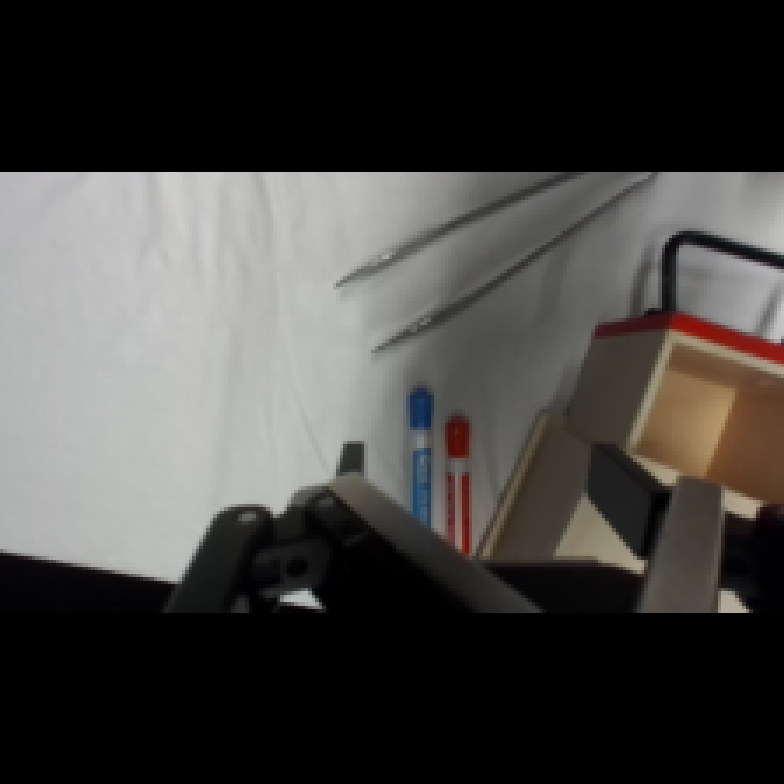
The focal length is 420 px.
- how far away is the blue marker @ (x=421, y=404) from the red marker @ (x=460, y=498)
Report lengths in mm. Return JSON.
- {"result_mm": 82}
